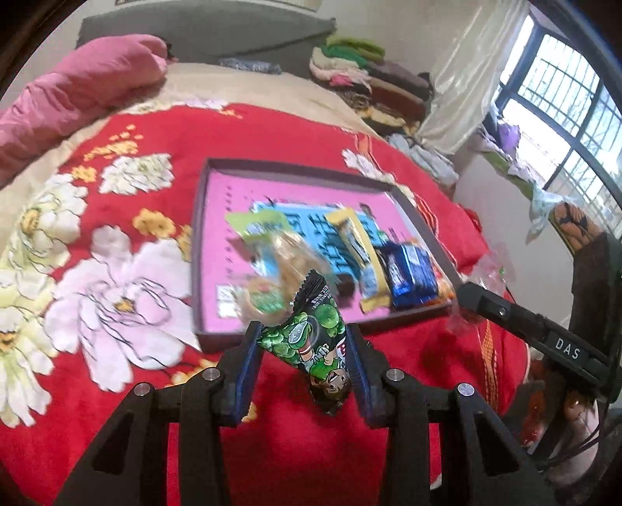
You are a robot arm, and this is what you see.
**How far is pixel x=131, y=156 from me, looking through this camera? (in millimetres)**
244 millimetres

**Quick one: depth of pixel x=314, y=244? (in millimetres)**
263 millimetres

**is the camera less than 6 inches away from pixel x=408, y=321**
Nope

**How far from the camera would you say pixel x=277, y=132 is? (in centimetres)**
44.1 centimetres

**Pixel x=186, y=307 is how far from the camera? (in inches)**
6.9 inches

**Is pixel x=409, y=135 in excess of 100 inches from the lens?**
Nope

